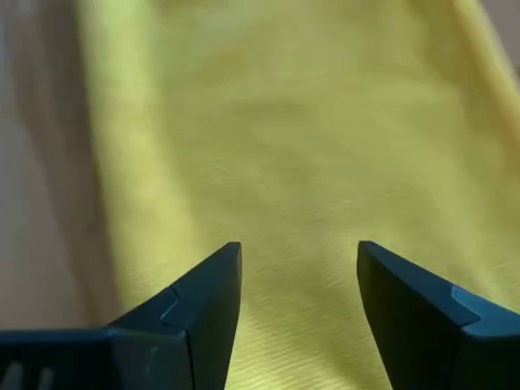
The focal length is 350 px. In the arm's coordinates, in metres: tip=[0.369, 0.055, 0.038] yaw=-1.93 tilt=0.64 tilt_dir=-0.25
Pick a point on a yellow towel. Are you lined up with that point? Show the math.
Yellow towel: pixel (319, 125)
Going straight down, the gripper lands at: (301, 267)
Offset right in the image ~ 0.010 m
Offset up in the image ~ 0.068 m
Image right, in the arm's axes = (cos(yaw), sin(yaw)) = (cos(-1.93), sin(-1.93)) = (-0.352, -0.936)
Image up, in the arm's axes = (-sin(yaw), cos(yaw)) = (0.936, -0.352)
Move = offset right * image right + offset up * image up = 0.010 * (-0.352, -0.936) + 0.068 * (0.936, -0.352) = (0.060, -0.033) m
Target = tip + move = (0.369, 0.055) + (0.060, -0.033) = (0.429, 0.022) m
Length of the move = sqrt(0.060**2 + (-0.033)**2) = 0.068 m
Lined up (within 0.02 m)? 0.068 >= 0.02, so no
